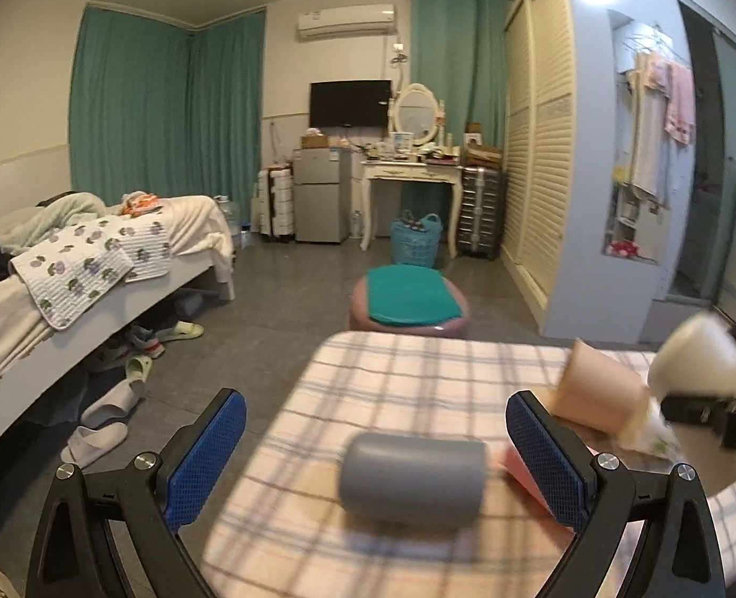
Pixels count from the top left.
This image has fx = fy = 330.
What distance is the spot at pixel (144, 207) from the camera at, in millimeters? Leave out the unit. 1194
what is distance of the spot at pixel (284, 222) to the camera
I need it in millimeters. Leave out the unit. 2748
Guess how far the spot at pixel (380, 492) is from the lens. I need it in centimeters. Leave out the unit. 19.2
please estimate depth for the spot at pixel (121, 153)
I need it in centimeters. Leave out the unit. 208.9
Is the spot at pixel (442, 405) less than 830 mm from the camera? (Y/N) Y
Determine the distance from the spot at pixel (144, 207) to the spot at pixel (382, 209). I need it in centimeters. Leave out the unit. 194.8
